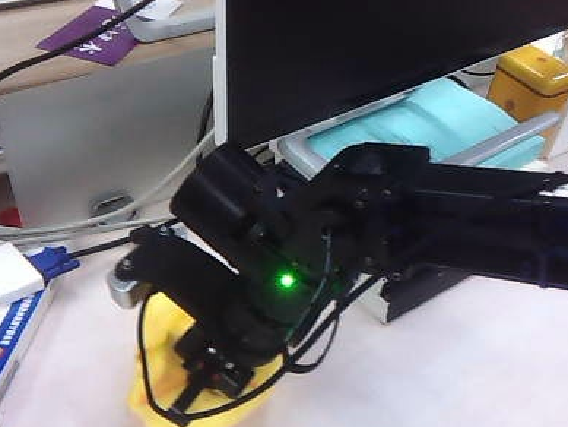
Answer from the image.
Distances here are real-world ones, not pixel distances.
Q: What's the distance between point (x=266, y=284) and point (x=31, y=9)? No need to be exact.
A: Roughly 54 cm
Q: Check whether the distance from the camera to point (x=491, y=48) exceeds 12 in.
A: Yes
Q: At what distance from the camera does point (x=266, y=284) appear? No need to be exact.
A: Roughly 40 cm
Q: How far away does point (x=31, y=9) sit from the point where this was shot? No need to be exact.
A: Roughly 79 cm
